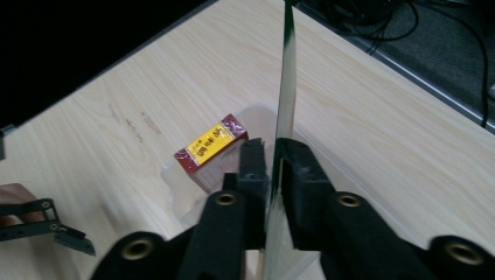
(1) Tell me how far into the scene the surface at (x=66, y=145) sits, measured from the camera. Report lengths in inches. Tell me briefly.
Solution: The estimated depth of the surface at (x=66, y=145) from the camera is 14.6 in.
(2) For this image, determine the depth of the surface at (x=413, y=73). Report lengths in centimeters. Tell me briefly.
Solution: The distance from the camera to the surface at (x=413, y=73) is 116.2 cm.
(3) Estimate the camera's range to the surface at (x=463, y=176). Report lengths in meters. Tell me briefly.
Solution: The estimated depth of the surface at (x=463, y=176) from the camera is 0.294 m.
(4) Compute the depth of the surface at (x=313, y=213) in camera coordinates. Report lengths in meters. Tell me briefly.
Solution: Relative to the camera, the surface at (x=313, y=213) sits at a depth of 0.073 m.
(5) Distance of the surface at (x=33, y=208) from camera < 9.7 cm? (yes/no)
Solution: no
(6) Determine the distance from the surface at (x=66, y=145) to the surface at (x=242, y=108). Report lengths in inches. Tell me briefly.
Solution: From the surface at (x=66, y=145) to the surface at (x=242, y=108) it is 10.4 in.
